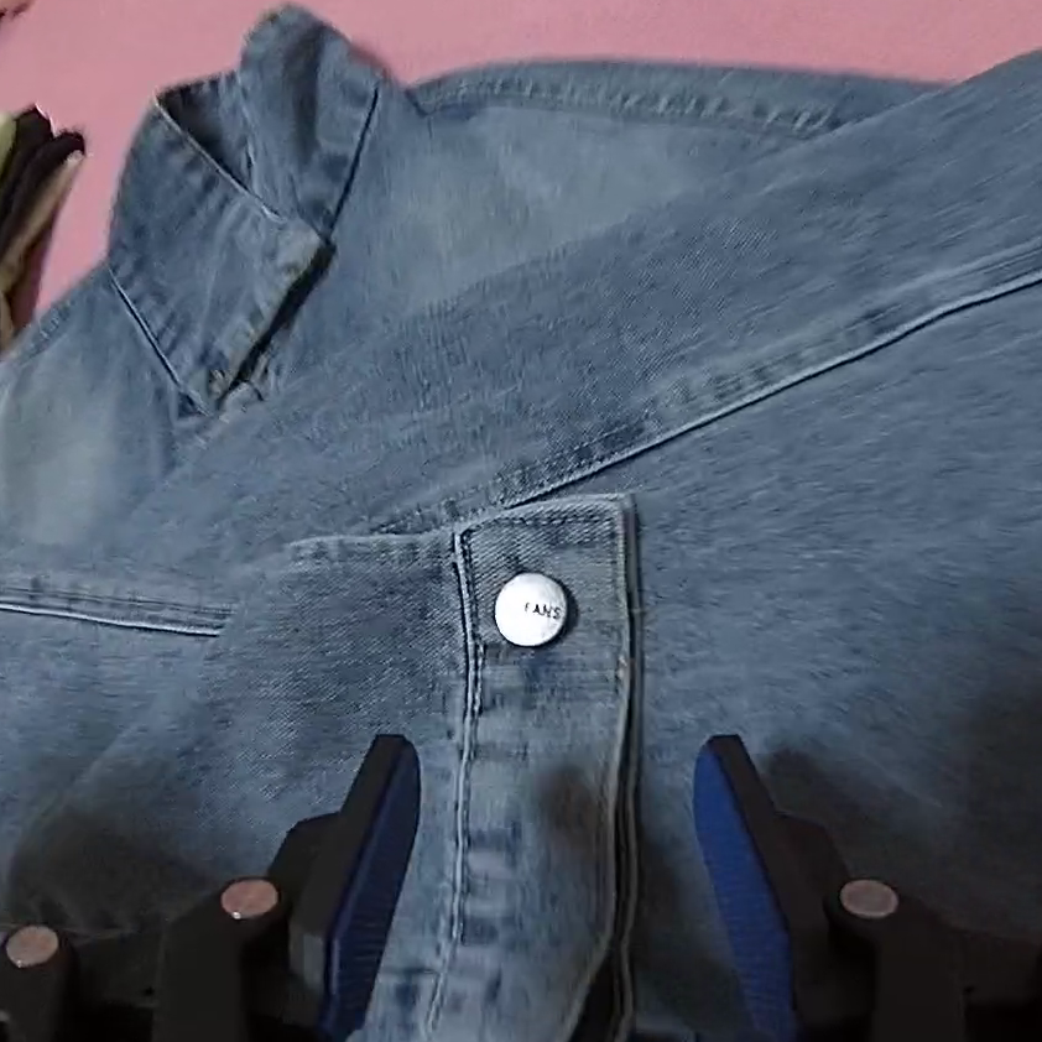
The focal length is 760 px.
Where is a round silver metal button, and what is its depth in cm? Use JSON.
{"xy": [531, 610], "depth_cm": 17.4}
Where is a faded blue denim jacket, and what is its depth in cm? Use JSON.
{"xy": [774, 396], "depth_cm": 16.7}
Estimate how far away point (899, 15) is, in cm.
17.9
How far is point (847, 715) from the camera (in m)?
0.14
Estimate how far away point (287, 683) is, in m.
0.20
